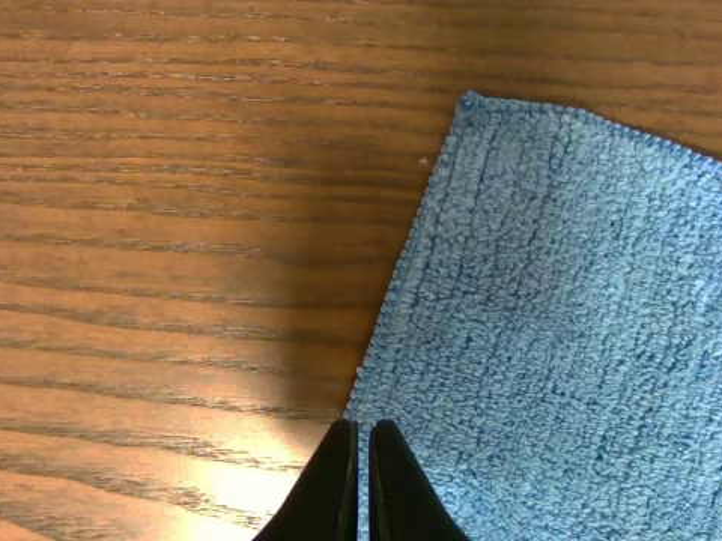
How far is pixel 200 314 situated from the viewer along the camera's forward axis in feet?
0.432

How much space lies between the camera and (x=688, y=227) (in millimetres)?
129

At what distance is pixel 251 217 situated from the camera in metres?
0.131

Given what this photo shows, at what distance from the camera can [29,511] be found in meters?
0.132

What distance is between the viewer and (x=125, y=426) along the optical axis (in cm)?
13.2

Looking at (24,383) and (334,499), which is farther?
(24,383)

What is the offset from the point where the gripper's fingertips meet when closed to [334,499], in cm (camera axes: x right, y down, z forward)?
(-0.2, -0.4, -3.2)

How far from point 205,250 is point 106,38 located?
2.51 inches

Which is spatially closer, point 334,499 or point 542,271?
point 334,499

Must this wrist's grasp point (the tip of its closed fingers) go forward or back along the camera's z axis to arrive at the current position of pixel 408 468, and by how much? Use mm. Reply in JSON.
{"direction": "back", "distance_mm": 23}

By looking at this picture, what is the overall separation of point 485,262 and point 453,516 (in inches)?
2.68

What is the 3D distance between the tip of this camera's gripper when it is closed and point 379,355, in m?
0.037

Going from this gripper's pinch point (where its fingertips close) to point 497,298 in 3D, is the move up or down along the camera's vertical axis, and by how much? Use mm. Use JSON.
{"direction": "up", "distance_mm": 26}

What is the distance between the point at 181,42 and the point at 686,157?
139 millimetres

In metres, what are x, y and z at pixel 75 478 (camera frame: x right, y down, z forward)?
(-0.078, 0.057, 0.132)

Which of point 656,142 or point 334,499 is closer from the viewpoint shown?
point 334,499

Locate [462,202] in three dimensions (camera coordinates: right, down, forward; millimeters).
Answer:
(27, -18, 130)

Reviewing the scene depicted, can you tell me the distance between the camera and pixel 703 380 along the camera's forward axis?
0.419 feet

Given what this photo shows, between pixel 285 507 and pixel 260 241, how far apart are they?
0.266ft

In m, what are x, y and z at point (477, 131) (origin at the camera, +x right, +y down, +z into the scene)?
(0.031, -0.037, 0.130)

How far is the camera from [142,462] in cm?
13.2

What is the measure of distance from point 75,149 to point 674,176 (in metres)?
0.161

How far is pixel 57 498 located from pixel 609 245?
6.47 inches

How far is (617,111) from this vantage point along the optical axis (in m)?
0.131

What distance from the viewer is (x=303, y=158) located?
0.430ft
